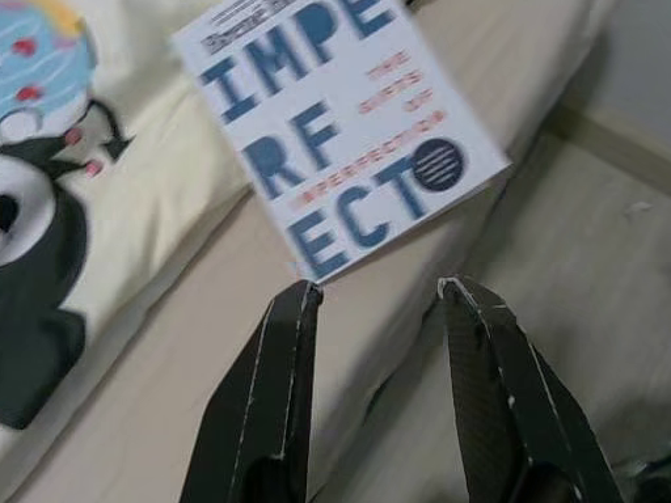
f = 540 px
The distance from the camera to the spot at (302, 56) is 34 centimetres.
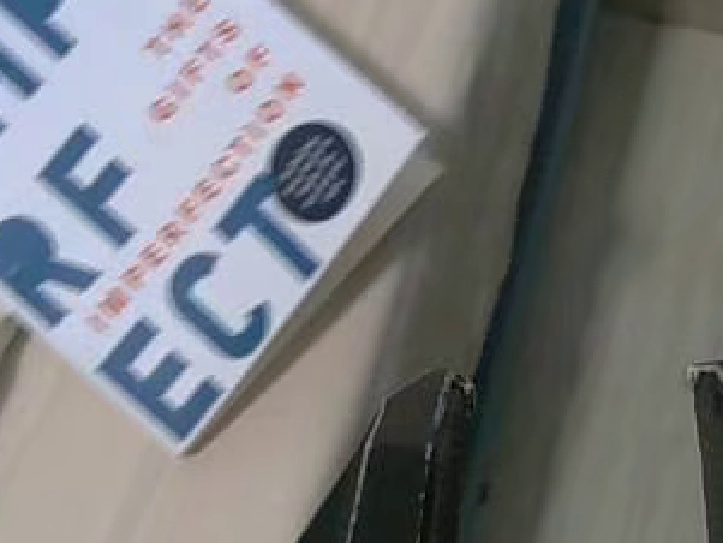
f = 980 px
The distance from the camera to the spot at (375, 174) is 31 centimetres.
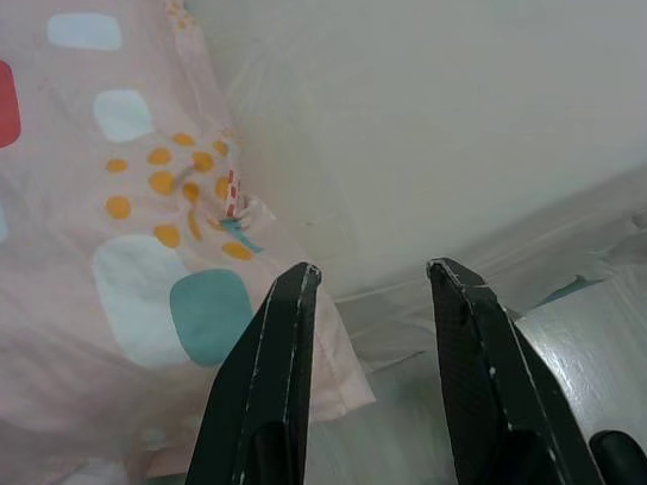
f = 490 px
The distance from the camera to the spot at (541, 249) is 35 centimetres.
